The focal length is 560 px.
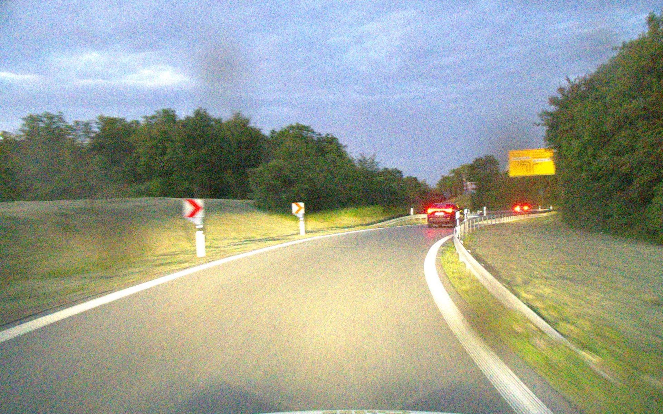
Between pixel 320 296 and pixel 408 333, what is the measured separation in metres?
3.01

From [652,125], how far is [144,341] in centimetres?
3128

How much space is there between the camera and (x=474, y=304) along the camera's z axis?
29.7 ft

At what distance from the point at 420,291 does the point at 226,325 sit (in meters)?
4.40

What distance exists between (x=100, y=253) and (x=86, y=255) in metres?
0.64

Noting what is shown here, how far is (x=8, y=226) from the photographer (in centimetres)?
1345

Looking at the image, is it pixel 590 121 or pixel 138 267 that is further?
pixel 590 121

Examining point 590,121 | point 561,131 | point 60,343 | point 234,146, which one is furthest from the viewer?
point 561,131

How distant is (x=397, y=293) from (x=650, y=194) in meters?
22.8

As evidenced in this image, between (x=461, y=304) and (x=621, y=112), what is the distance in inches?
983

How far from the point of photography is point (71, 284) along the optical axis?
10.8m

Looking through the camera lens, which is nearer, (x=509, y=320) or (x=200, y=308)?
(x=509, y=320)

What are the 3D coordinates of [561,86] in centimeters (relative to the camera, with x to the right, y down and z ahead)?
(1911, -951, 4746)

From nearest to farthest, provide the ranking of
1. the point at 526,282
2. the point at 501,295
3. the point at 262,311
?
the point at 262,311
the point at 501,295
the point at 526,282

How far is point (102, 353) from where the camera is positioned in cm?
578

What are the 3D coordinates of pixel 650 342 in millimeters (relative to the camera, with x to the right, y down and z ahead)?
(3578, 1511, 6362)

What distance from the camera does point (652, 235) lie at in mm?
30221

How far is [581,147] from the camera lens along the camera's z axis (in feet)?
123

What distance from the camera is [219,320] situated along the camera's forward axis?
7.56 meters

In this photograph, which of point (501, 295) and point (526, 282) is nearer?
point (501, 295)

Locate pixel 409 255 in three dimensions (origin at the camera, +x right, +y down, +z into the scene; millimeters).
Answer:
(2361, 1606, 18269)

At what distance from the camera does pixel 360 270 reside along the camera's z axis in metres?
13.6

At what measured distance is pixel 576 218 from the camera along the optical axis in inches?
1569
